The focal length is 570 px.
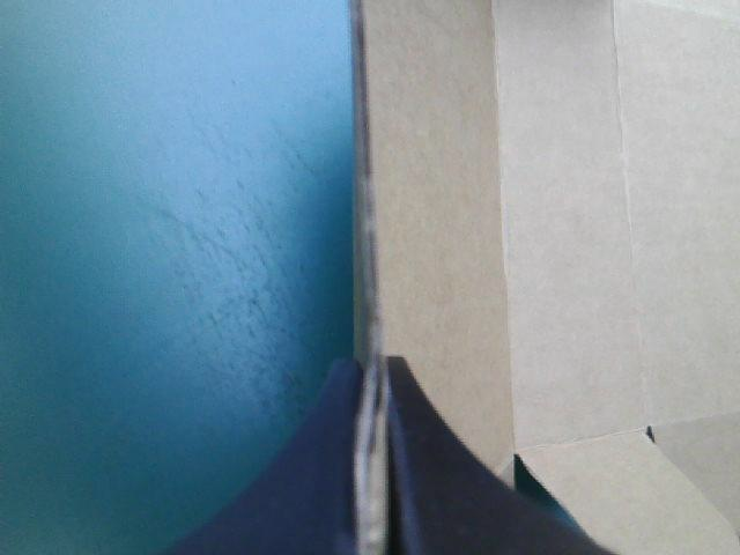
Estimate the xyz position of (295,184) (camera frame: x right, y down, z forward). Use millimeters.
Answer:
(-51, -48, 419)

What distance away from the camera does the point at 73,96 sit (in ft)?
1.344

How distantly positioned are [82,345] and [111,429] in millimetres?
56

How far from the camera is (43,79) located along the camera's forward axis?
1.343ft

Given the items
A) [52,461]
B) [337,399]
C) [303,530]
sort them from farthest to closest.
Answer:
[52,461], [337,399], [303,530]

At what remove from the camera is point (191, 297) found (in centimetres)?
38.2

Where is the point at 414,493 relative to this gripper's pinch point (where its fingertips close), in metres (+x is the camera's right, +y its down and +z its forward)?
(0.004, -0.002, -0.050)

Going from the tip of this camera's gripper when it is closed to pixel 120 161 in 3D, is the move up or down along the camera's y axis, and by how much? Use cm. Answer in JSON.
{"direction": "up", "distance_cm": 9.3}

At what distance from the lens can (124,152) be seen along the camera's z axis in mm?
404

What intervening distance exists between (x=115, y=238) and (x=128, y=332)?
64 millimetres

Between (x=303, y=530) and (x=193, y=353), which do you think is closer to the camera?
(x=303, y=530)

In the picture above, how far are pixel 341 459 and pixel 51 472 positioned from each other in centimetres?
33.2

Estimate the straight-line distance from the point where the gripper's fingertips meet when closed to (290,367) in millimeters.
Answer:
268

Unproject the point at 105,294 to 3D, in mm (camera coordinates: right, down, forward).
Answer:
(-168, 29, 373)

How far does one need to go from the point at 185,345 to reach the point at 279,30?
255mm

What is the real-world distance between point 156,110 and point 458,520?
410mm

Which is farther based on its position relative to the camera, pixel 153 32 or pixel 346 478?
pixel 153 32

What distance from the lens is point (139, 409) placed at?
35.6 centimetres

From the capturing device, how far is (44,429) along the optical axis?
0.345m

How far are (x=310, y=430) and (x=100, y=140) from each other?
376 millimetres

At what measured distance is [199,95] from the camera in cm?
42.7

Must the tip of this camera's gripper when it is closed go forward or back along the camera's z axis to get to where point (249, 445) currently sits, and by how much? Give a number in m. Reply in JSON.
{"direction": "forward", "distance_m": 0.240}

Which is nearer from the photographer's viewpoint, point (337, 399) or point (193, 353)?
point (337, 399)

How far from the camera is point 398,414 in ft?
0.300

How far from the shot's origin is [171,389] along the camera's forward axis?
1.189 feet

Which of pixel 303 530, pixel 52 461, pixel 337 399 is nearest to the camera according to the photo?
pixel 303 530

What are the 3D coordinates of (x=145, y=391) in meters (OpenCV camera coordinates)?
(-0.137, 0.089, 0.360)
